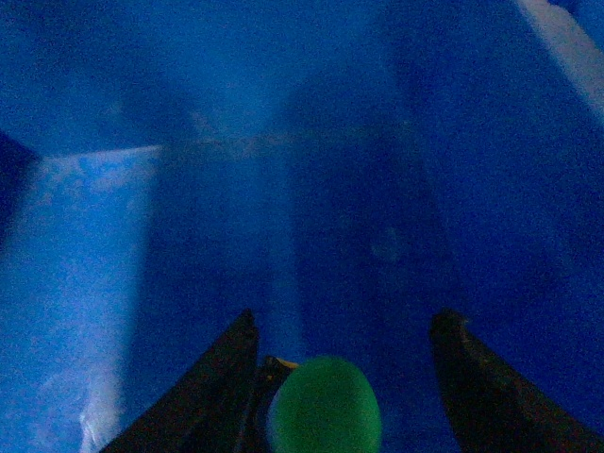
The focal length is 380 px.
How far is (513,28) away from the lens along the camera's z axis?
0.647ft

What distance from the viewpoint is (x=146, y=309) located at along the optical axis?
11.70 inches

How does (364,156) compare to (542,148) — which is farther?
(364,156)

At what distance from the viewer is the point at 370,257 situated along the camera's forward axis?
0.309 meters

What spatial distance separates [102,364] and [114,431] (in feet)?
0.162

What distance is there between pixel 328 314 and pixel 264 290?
55 mm

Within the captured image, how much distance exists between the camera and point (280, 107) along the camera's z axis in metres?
0.359

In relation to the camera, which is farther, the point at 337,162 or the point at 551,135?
the point at 337,162

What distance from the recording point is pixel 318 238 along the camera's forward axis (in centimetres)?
32.1

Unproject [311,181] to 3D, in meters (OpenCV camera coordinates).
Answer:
(0.004, -0.049, 0.351)

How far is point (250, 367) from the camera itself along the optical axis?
94 mm

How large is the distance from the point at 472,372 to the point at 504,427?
12 millimetres

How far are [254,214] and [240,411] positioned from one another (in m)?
0.255

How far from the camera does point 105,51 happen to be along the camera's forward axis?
30.7cm

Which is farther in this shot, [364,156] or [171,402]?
[364,156]

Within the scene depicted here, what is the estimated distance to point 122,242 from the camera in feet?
1.086

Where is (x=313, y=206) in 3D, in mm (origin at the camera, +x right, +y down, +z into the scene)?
(6, -25, 338)

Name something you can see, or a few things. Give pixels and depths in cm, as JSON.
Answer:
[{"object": "small green-capped push-button", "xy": [323, 413], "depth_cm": 9.5}]
